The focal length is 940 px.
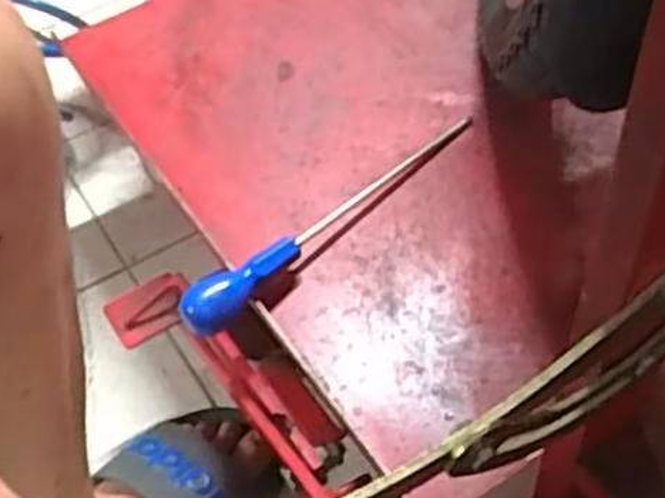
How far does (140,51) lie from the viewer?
0.817 meters

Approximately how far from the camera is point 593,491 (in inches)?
17.13

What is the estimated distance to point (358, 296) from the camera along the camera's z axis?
63.6cm

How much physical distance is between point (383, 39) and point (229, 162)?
175 mm

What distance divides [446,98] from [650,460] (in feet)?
1.223

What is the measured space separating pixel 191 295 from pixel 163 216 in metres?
0.328

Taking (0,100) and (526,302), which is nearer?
(0,100)

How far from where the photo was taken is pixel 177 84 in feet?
2.601

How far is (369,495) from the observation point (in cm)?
32.0

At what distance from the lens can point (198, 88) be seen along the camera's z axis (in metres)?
0.775

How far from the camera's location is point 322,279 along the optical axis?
64.9 centimetres

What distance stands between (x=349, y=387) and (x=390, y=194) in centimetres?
16.3

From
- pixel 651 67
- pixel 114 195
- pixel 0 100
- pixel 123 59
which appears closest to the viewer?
pixel 651 67

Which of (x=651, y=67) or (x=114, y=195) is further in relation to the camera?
(x=114, y=195)

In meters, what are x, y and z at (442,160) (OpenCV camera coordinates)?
(0.082, -0.066, 0.700)

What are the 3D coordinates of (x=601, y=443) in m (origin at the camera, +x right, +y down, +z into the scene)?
(0.126, 0.091, 0.443)

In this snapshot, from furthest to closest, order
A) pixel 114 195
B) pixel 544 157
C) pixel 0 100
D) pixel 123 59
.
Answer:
pixel 114 195
pixel 123 59
pixel 544 157
pixel 0 100

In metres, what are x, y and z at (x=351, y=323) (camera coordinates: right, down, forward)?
(0.012, 0.050, 0.622)

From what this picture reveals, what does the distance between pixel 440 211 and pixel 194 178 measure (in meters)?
0.195

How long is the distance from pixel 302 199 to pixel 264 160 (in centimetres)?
5.8

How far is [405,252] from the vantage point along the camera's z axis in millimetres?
653

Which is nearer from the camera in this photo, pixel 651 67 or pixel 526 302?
pixel 651 67

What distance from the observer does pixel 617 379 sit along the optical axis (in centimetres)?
37.9
